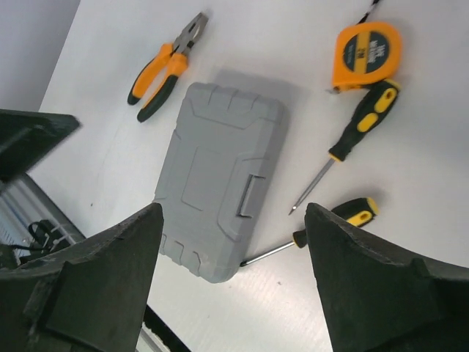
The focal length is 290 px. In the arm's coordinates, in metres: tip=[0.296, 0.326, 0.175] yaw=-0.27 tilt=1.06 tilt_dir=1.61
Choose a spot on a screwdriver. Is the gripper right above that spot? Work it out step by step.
Screwdriver: pixel (377, 104)
Going straight down, the gripper lands at: (309, 204)
Gap right in the picture ≈ 0.067 m
Gap up in the picture ≈ 0.088 m
Picture right, in the arm's axes = (cos(yaw), sin(yaw)) = (cos(-0.27), sin(-0.27)) = (0.964, -0.267)
Picture up, in the arm's axes = (-sin(yaw), cos(yaw)) = (0.267, 0.964)
Move = gap right × picture right + gap up × picture up = 0.067 × (0.964, -0.267) + 0.088 × (0.267, 0.964) = (0.088, 0.067) m
Target = tip + move = (0.296, 0.326) + (0.088, 0.067) = (0.384, 0.393) m
Distance to move = √(0.088² + 0.067²) = 0.111 m
Lined up (within 0.02 m)? 0.111 ≥ 0.02, so no
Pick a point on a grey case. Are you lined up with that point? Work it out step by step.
Grey case: pixel (229, 137)
Going straight down, the gripper lands at: (309, 204)
Gap right in the picture ≈ -0.068 m
Gap up in the picture ≈ 0.067 m
Picture right, in the arm's axes = (cos(yaw), sin(yaw)) = (cos(-0.27), sin(-0.27)) = (0.964, -0.267)
Picture up, in the arm's axes = (-sin(yaw), cos(yaw)) = (0.267, 0.964)
Move = gap right × picture right + gap up × picture up = -0.068 × (0.964, -0.267) + 0.067 × (0.267, 0.964) = (-0.048, 0.083) m
Target = tip + move = (0.296, 0.326) + (-0.048, 0.083) = (0.248, 0.409) m
Distance to move = √((-0.048)² + 0.083²) = 0.096 m
Lined up (within 0.02 m)? 0.096 ≥ 0.02, so no
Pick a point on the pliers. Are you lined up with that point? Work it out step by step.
Pliers: pixel (173, 54)
Going straight down, the gripper lands at: (309, 204)
Gap right in the picture ≈ -0.167 m
Gap up in the picture ≈ 0.191 m
Picture right, in the arm's axes = (cos(yaw), sin(yaw)) = (cos(-0.27), sin(-0.27)) = (0.964, -0.267)
Picture up, in the arm's axes = (-sin(yaw), cos(yaw)) = (0.267, 0.964)
Move = gap right × picture right + gap up × picture up = -0.167 × (0.964, -0.267) + 0.191 × (0.267, 0.964) = (-0.110, 0.229) m
Target = tip + move = (0.296, 0.326) + (-0.110, 0.229) = (0.186, 0.555) m
Distance to move = √((-0.110)² + 0.229²) = 0.254 m
Lined up (within 0.02 m)? 0.254 ≥ 0.02, so no
